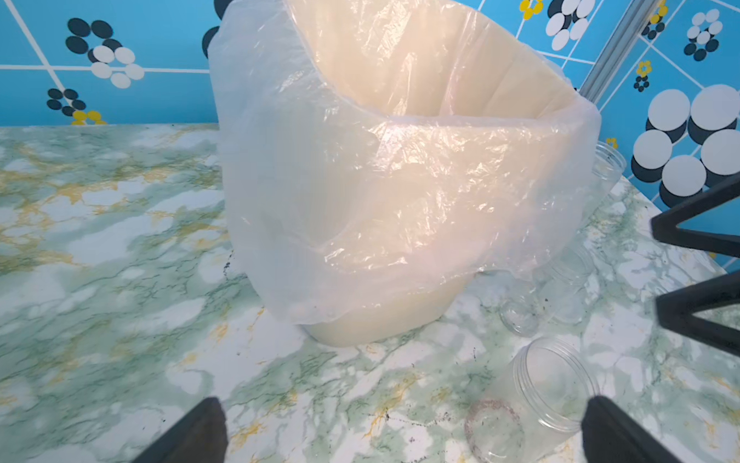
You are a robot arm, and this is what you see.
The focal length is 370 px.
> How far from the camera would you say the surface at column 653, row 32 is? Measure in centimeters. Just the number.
70.5
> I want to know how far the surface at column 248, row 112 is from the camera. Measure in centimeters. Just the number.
20.9
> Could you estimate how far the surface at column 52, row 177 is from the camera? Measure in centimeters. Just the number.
44.5
